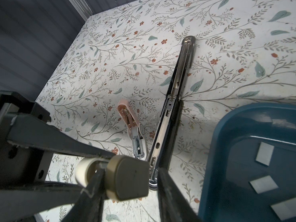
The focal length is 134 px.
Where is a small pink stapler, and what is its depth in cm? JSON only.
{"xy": [127, 117], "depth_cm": 25.5}
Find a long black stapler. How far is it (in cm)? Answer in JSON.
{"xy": [175, 98], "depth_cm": 24.2}
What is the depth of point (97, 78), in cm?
43.5
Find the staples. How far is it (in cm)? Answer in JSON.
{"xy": [265, 153], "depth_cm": 16.9}
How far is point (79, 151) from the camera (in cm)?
10.6
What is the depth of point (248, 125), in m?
0.170
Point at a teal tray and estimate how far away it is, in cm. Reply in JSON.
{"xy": [215, 148], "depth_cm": 14.8}
